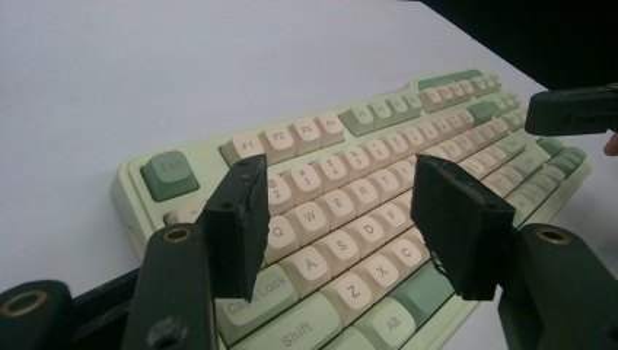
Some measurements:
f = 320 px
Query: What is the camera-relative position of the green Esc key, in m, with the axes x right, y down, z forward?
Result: [-0.059, -0.001, 0.133]
